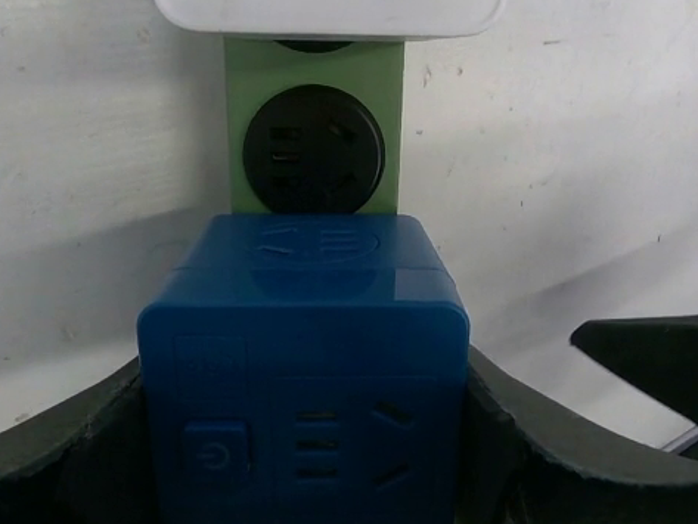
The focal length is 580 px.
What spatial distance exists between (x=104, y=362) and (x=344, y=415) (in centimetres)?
10.5

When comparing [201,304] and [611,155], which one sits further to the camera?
[611,155]

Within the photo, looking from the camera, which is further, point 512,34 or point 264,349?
point 512,34

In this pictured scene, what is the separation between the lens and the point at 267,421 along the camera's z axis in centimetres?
10.3

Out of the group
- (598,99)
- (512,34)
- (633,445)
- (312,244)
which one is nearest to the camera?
(633,445)

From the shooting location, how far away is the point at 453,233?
0.233m

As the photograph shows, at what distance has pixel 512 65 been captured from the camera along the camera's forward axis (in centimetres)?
22.0

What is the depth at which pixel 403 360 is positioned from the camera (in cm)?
10.2

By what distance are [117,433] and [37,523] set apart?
0.079ft

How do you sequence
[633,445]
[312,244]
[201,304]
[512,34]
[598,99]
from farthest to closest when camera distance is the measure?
[598,99] → [512,34] → [312,244] → [201,304] → [633,445]

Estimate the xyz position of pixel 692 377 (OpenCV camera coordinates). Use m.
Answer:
(0.135, 0.045, 0.226)

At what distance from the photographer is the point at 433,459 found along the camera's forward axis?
0.108 metres

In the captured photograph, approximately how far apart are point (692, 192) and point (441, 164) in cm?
18.1

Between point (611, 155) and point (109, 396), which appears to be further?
point (611, 155)

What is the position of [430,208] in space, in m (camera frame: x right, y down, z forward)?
(0.031, -0.021, 0.223)

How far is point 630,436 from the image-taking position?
0.367 m

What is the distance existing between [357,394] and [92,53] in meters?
0.113

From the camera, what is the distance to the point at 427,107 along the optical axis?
20.6cm

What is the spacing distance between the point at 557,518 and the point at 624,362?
0.193 metres

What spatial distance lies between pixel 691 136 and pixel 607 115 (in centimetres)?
7.3

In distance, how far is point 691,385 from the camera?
0.747ft

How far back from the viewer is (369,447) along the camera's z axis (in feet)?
0.347

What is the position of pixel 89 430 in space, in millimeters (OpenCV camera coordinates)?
(-38, 25, 84)
